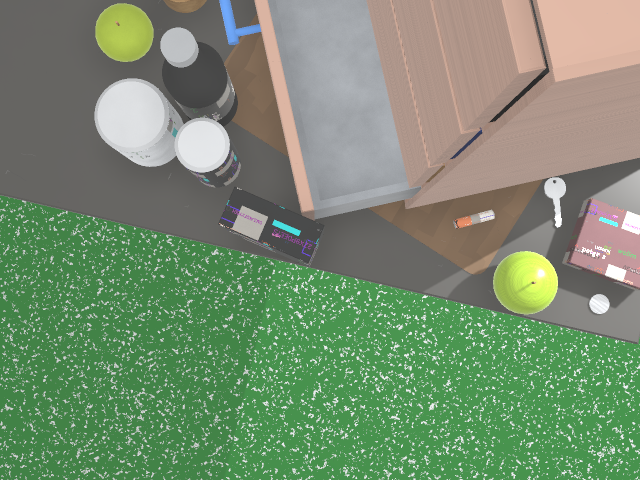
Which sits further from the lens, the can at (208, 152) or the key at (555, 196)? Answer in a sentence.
The farther one is the key.
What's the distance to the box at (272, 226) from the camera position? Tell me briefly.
31.3 inches or so.
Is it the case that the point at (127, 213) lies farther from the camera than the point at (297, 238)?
Yes.
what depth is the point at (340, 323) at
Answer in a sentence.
It's 73.6 inches away.
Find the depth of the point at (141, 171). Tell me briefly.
Around 37.6 inches.
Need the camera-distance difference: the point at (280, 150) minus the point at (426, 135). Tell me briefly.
About 12.4 inches further away.
